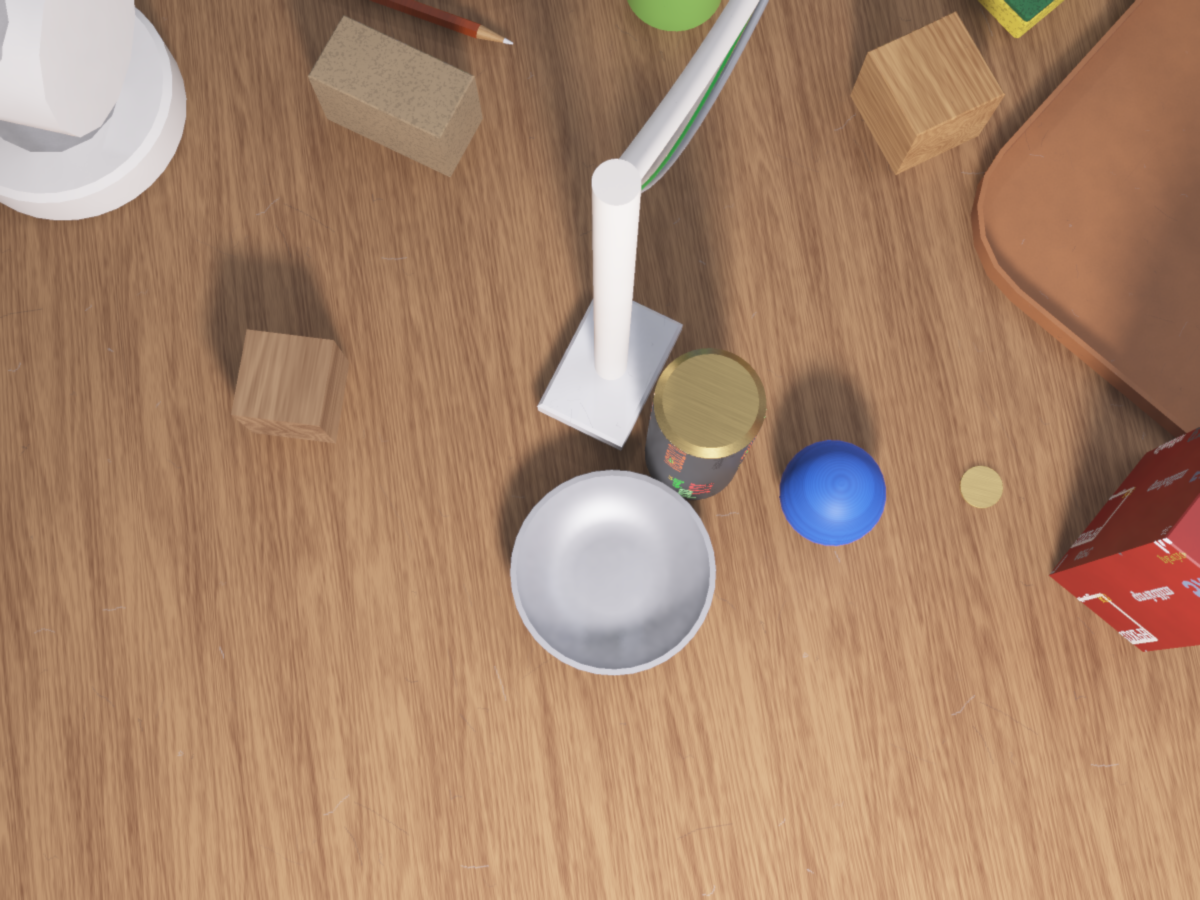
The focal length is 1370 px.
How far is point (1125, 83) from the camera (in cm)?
80.9
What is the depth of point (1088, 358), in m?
0.77
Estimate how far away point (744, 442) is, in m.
0.64
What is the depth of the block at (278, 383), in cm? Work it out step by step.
Physical size ≈ 5.8 cm
Opposite edges: (238, 377), (343, 395)
Apparent size = √((343 − 238)² + (395 − 377)²) = 107 px
Depth = focal length × physical size ÷ apparent size = 1370 × 5.8 ÷ 107 = 74.3 cm
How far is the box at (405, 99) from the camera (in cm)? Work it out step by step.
Physical size ≈ 9.5 cm
Opposite edges: (318, 58), (474, 132)
Apparent size = √((474 − 318)² + (132 − 58)²) = 173 px
Depth = focal length × physical size ÷ apparent size = 1370 × 9.5 ÷ 173 = 75.2 cm
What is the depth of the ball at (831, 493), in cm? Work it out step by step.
Physical size ≈ 5.5 cm
Opposite edges: (779, 493), (885, 493)
Apparent size = 885 − 779 = 106 px
Depth = focal length × physical size ÷ apparent size = 1370 × 5.5 ÷ 106 = 71.1 cm
